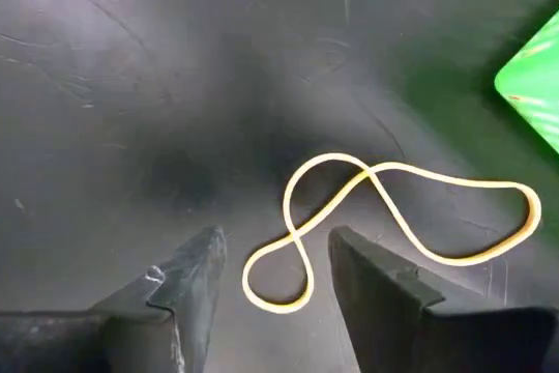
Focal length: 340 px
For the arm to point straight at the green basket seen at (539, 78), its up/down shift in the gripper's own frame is 0.05 metres up.
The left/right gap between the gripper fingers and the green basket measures 0.07 metres to the right.
